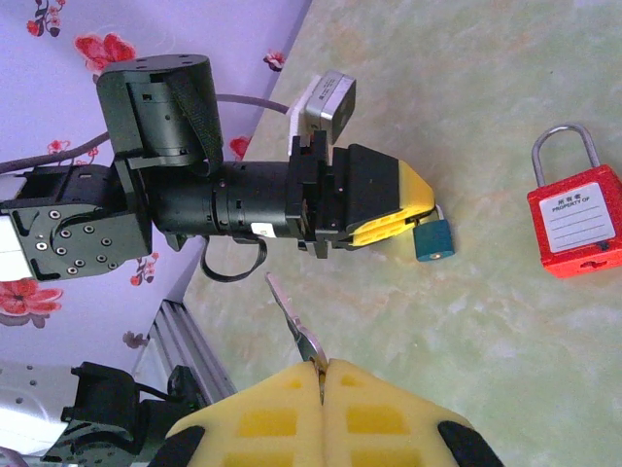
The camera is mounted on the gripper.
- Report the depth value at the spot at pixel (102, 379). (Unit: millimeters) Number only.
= 374
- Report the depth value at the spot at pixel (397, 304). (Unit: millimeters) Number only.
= 277
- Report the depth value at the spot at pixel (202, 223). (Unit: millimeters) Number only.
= 269
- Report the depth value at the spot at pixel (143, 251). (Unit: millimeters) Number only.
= 257
